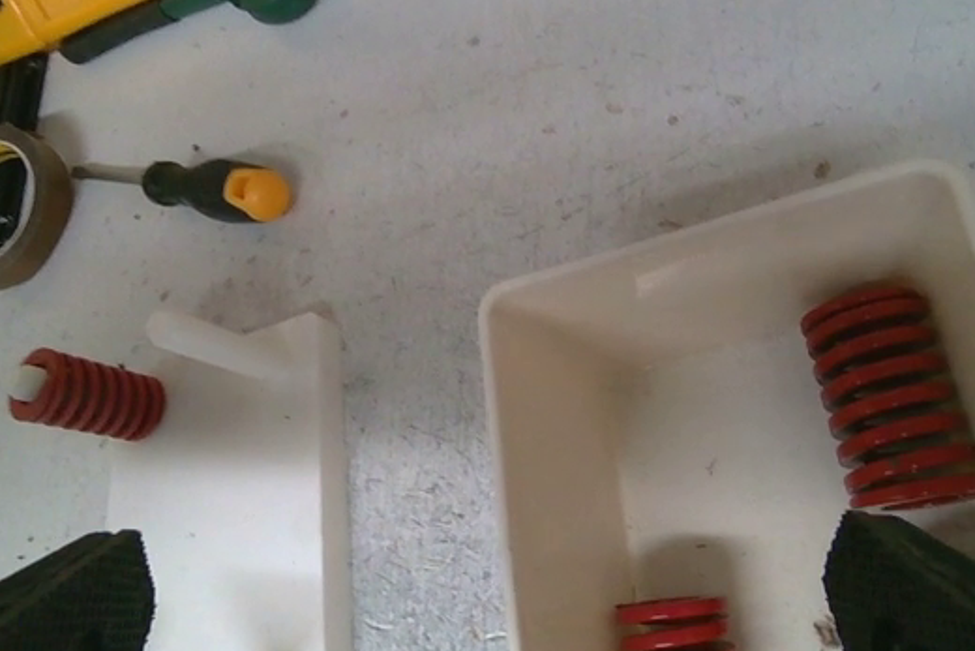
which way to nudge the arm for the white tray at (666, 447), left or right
Right, as far as I can tell.
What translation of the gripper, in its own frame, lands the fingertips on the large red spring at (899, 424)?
You'd move 9.7cm right, 2.6cm down and 6.7cm forward.
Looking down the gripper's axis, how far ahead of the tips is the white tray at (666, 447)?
Around 10.7cm forward.
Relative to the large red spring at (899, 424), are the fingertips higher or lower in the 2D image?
The fingertips are lower in the 2D image.
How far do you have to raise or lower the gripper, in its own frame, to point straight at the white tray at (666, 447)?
Move the gripper 6.3cm down.
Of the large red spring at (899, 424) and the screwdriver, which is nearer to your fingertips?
Closest is the large red spring.
